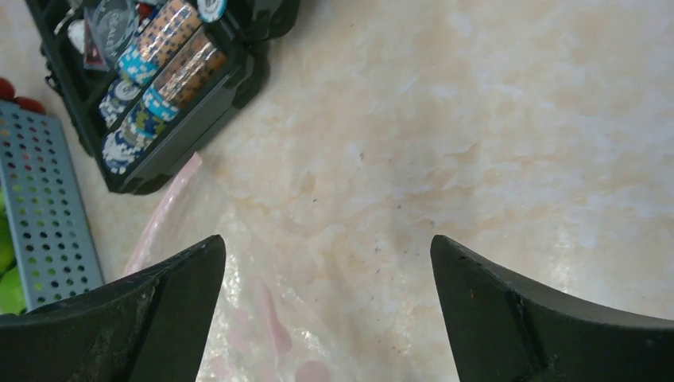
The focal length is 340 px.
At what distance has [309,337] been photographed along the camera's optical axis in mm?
316

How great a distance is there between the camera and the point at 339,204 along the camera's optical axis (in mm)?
312

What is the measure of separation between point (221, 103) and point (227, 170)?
72 mm

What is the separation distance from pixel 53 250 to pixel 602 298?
1.744 ft

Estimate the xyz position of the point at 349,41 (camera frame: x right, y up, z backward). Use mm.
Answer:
(11, 140, -318)

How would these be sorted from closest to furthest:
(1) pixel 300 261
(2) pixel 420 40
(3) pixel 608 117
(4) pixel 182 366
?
(4) pixel 182 366, (3) pixel 608 117, (2) pixel 420 40, (1) pixel 300 261

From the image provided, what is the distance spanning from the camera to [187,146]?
352 millimetres

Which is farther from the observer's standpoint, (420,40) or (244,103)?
(244,103)

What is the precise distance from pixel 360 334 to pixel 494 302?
22.8cm

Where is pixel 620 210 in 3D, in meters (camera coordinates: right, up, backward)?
(0.194, -0.012, -0.233)

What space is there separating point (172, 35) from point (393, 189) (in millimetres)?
251

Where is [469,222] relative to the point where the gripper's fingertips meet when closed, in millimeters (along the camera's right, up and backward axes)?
(108, -2, -121)

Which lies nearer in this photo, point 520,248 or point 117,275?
point 520,248

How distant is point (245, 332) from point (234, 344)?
0.020m

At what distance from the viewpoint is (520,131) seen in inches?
10.21

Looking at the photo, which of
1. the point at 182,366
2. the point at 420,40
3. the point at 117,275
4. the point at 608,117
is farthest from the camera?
the point at 117,275

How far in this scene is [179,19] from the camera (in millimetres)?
314

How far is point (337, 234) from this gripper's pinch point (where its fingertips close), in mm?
163

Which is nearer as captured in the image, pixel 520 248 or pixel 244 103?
pixel 520 248

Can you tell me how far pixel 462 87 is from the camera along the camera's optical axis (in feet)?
0.909

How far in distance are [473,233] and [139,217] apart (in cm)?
37.1

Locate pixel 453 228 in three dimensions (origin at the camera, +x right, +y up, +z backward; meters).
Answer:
(0.093, -0.028, -0.274)

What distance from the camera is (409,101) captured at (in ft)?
0.962

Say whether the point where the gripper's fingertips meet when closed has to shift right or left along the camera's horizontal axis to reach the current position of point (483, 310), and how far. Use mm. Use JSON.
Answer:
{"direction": "right", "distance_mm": 46}

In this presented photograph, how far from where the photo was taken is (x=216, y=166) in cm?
36.9

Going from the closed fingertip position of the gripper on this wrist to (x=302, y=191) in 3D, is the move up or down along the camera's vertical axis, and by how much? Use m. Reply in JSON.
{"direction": "up", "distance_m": 0.022}

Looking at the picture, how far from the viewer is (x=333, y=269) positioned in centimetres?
31.1
